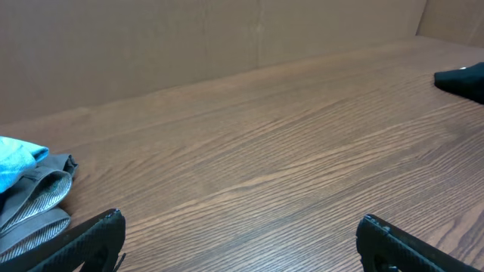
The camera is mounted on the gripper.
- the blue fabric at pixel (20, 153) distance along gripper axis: 140 mm
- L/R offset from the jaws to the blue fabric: 222 mm to the left
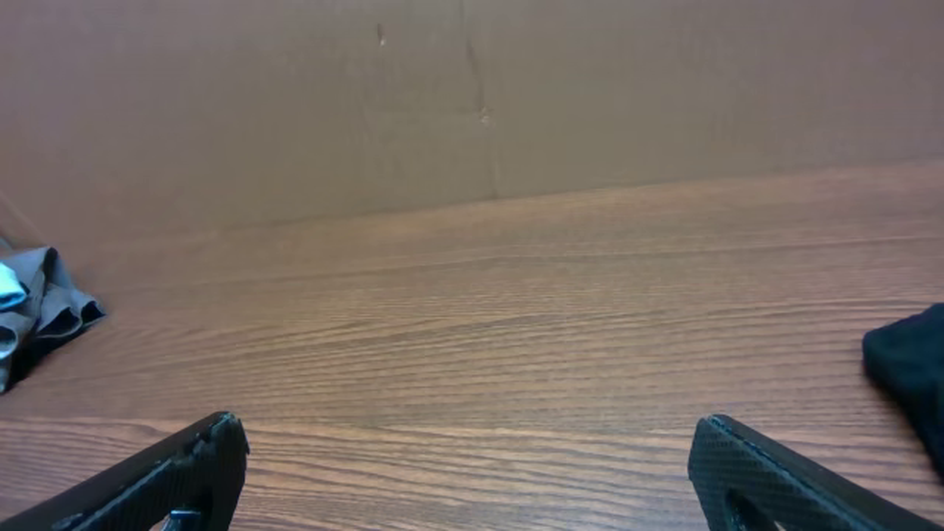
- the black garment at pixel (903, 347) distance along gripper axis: 161 mm
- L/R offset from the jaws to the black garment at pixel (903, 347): 253 mm to the right
